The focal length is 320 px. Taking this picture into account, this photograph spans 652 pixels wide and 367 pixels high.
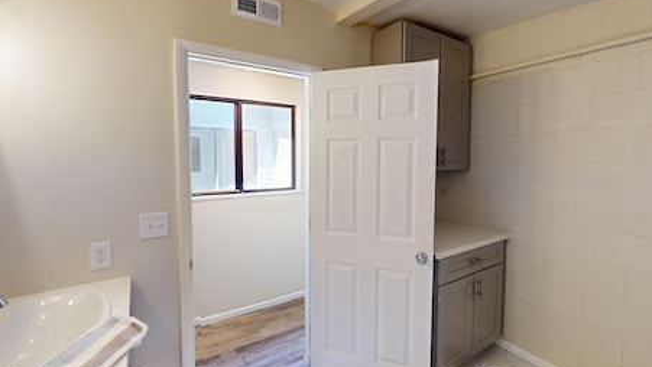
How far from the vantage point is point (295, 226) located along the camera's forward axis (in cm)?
327

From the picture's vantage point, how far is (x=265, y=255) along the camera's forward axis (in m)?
3.11

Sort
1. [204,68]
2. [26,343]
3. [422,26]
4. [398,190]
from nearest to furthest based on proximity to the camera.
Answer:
[26,343]
[398,190]
[422,26]
[204,68]

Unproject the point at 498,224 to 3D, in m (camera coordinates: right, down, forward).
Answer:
(1.27, 0.30, 2.41)

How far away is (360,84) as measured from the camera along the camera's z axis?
1.84 metres

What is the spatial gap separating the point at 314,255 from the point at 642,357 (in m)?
1.86

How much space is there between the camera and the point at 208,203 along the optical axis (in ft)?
9.05

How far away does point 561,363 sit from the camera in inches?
83.0

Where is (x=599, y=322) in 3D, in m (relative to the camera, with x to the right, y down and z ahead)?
(1.60, 0.81, 1.94)

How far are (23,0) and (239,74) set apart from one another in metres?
1.75

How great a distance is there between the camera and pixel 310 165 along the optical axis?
201cm

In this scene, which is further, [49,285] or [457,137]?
[457,137]

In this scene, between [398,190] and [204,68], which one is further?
[204,68]

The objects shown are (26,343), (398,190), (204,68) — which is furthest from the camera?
(204,68)

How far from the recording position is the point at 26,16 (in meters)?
1.22

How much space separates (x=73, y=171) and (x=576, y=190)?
2690mm

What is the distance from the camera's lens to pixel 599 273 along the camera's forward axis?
6.32 ft

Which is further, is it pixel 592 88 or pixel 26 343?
pixel 592 88

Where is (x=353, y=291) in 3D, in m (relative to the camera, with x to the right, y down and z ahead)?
(0.16, 0.65, 1.97)

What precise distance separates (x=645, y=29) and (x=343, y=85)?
5.33 feet

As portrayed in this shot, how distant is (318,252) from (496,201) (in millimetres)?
1394

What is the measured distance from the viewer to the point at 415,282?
6.00 feet

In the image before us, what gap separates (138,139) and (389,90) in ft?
4.29
